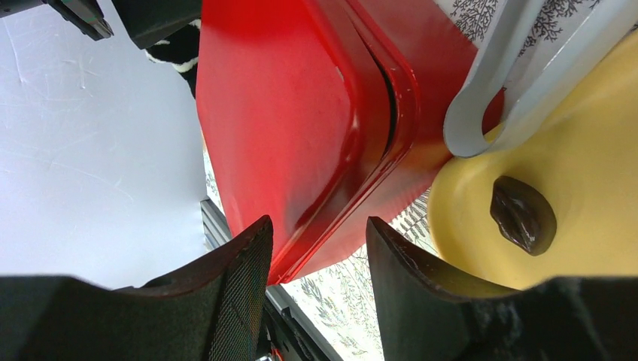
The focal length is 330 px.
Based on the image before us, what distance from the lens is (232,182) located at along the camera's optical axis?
0.219 metres

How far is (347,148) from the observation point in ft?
0.352

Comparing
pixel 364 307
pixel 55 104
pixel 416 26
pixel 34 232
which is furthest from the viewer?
pixel 34 232

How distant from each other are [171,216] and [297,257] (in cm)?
53.2

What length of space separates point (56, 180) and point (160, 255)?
0.221 meters

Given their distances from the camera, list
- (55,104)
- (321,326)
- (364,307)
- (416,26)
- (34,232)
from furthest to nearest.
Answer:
(34,232)
(55,104)
(321,326)
(364,307)
(416,26)

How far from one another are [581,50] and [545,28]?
17mm

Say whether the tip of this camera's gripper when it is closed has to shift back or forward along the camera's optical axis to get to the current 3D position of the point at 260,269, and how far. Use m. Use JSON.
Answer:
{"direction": "back", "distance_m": 0.028}

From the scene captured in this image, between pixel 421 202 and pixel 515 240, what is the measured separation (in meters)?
0.058

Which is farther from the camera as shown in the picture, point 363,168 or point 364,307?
point 364,307

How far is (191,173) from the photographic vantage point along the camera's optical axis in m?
0.611

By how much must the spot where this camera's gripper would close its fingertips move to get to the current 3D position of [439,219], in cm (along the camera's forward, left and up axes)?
(0.8, -5.8, 0.1)

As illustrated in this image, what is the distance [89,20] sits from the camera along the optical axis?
19.0 cm

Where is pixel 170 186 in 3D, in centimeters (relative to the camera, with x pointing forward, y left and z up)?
(59.7, 28.0, -0.5)

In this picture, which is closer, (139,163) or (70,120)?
(70,120)

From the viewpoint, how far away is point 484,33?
0.436ft

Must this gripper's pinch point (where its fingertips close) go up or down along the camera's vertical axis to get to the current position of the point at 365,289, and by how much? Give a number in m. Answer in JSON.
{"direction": "down", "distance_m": 0.058}

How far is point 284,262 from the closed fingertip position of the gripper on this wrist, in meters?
0.033

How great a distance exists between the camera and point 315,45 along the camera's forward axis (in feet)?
0.371

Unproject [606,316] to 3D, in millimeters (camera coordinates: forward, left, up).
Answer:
(31, -27, -13)

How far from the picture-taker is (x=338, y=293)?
27.0 cm

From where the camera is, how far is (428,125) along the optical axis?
0.372 feet

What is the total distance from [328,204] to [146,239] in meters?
0.592

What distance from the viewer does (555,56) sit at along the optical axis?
0.360ft

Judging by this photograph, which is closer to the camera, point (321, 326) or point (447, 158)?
point (447, 158)

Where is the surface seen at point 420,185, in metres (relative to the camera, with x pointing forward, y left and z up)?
(0.160, -0.048, -0.001)

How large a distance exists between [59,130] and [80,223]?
0.159 m
